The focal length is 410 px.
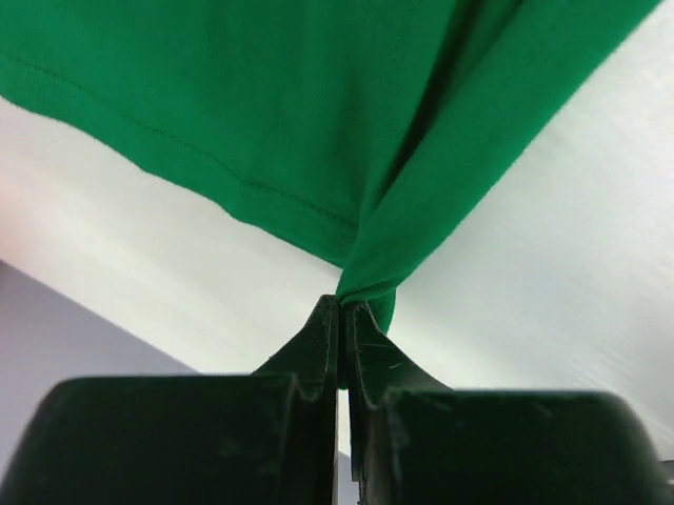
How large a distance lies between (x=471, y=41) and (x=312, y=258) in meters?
0.101

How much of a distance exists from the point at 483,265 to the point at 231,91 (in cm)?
10.3

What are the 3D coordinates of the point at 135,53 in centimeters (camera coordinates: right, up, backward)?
(-6.6, 6.4, -13.0)

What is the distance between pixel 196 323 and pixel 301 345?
182 millimetres

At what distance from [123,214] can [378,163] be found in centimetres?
13.4

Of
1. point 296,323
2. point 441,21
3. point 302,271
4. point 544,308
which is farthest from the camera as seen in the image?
point 296,323

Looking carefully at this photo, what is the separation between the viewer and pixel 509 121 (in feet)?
0.339

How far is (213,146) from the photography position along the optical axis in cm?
14.9

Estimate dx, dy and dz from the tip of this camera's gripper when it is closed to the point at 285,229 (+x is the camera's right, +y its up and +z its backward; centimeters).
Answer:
(-2.3, 2.8, -1.3)

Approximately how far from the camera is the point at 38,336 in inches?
12.84

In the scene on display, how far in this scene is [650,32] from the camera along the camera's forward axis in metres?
0.084

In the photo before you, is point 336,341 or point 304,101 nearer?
point 336,341

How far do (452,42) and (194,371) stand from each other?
30.4 centimetres

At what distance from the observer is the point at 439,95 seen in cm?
11.0

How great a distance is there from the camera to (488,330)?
17.0cm

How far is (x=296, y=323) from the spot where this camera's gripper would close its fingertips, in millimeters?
73

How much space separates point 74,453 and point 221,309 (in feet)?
0.679

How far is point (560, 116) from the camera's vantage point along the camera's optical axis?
0.101m

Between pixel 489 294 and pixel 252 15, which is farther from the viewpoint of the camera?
pixel 489 294

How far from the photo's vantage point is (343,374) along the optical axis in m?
0.095

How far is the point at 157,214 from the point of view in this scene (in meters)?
0.186

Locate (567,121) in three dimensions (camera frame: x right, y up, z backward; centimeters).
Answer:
(5.6, 3.3, -10.1)

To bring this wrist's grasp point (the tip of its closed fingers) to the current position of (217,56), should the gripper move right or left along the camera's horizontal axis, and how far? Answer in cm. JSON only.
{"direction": "left", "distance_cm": 3.8}

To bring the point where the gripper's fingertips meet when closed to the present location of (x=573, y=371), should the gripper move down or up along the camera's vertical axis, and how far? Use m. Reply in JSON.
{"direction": "down", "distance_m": 0.031}

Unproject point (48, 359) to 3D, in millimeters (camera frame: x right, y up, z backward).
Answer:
(-234, -85, -324)

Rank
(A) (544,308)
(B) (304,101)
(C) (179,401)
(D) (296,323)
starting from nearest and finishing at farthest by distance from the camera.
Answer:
(C) (179,401) < (B) (304,101) < (A) (544,308) < (D) (296,323)
